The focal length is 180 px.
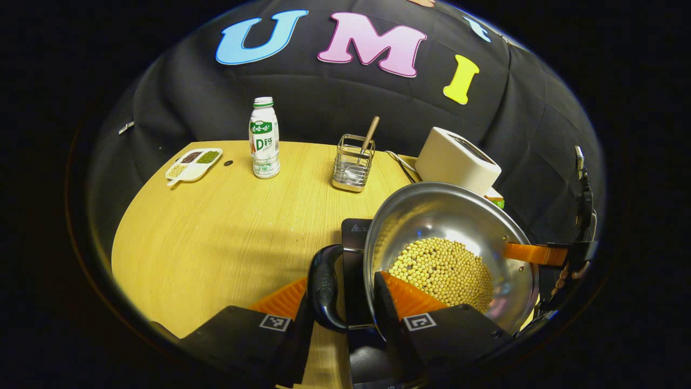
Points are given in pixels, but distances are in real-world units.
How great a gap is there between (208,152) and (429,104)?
0.806 metres

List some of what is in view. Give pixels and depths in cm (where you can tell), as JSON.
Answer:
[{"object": "black induction cooktop", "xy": [355, 229], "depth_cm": 22.0}, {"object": "steel pot", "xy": [432, 210], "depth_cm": 22.8}, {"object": "milk bottle", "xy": [264, 138], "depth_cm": 29.8}, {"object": "small bean tray", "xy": [193, 162]}, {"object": "wire utensil holder", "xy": [353, 162]}]

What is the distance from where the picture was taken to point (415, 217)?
22.4 cm

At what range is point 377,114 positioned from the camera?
21.90 inches

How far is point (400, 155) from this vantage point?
0.542 m

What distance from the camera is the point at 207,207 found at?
0.880ft

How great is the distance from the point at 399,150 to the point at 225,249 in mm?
692

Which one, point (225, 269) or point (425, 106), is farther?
point (425, 106)

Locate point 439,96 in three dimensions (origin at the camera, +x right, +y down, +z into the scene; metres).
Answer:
(0.378, -0.456, 0.504)

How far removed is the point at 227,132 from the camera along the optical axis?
1.615ft

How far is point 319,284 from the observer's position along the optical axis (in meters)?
0.102

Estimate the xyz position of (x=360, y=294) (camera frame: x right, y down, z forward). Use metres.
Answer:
(0.017, 0.119, 0.159)

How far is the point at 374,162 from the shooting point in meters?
0.475

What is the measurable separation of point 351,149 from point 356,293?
0.343m

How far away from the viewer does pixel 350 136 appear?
0.379 meters

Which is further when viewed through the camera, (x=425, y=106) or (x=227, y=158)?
(x=425, y=106)

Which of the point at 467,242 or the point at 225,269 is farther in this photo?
the point at 467,242

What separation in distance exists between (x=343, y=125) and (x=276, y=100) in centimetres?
26.0
